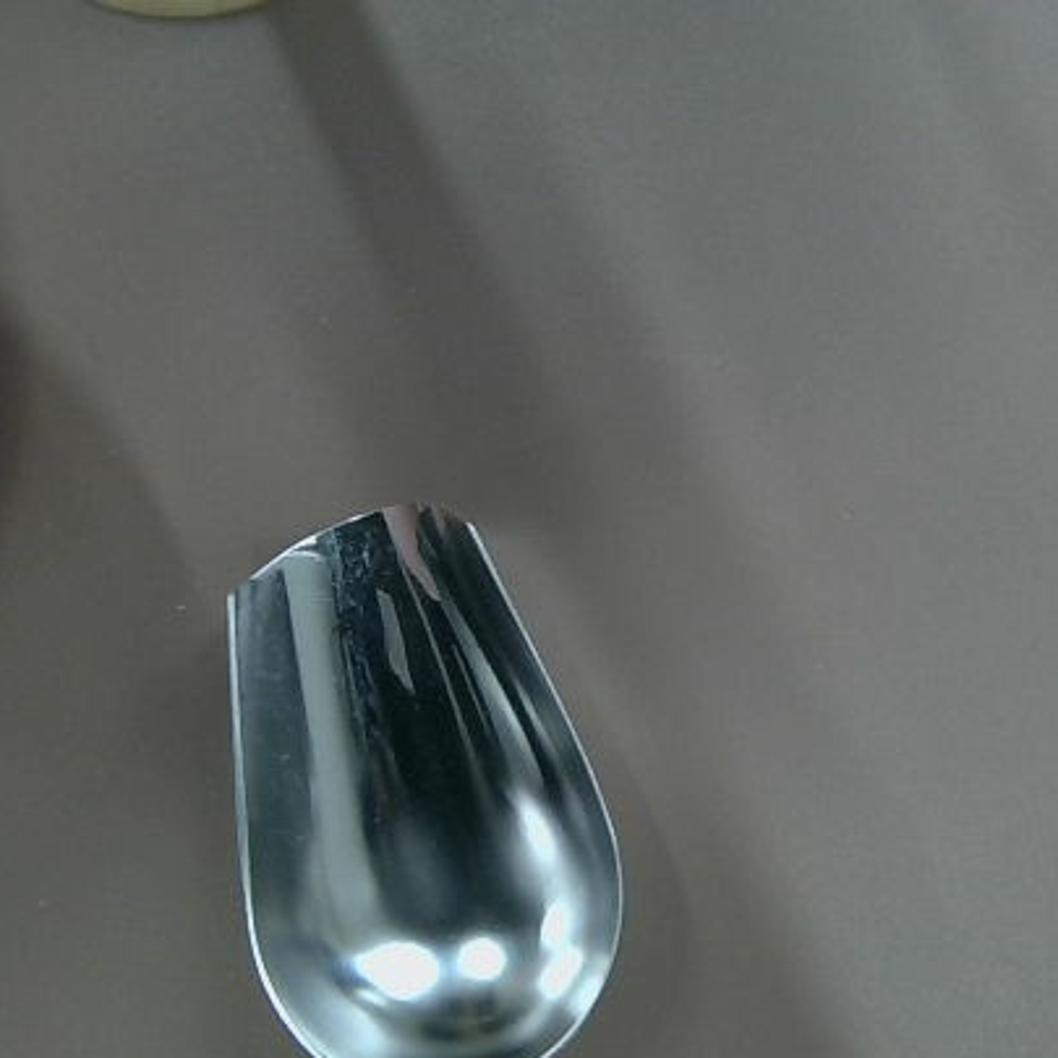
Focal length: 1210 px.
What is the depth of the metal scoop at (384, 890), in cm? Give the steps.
Physical size ≈ 9.5 cm
Edges: (249, 908), (617, 860)
Size in the image = √((617 - 249)² + (908 - 860)²) = 371 px
Distance from the camera = focal length × physical size / size in the image = 1210 × 9.5 / 371 = 31.0 cm
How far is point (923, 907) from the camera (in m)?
0.315
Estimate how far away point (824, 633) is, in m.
0.311
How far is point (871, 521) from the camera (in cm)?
30.6
